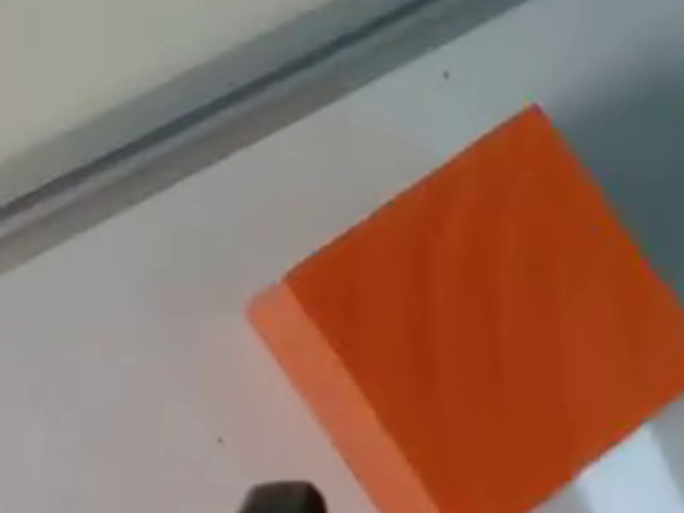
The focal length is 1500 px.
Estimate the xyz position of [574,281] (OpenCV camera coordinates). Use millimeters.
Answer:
(35, 4, 226)

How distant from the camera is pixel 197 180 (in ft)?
0.892

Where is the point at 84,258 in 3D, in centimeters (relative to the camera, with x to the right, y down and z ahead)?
(-4.5, 0.0, 26.6)

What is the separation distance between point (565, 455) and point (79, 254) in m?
0.095

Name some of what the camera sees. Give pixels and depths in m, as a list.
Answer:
- orange cube (481,332): 0.222 m
- low raised strip (344,40): 0.281 m

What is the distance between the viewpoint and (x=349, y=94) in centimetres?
28.0

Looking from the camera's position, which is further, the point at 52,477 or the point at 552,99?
the point at 552,99

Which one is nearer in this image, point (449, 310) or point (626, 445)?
point (449, 310)

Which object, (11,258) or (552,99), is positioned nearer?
(11,258)

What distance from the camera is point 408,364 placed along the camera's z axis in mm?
219

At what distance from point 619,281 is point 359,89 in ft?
0.244

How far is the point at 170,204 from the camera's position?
27.0 centimetres

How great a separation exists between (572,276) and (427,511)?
41mm

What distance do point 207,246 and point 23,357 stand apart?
3.7cm

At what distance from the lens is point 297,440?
270mm

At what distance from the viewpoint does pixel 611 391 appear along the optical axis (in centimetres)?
22.5

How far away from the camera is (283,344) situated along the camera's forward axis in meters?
0.254

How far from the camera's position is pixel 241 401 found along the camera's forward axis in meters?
0.269
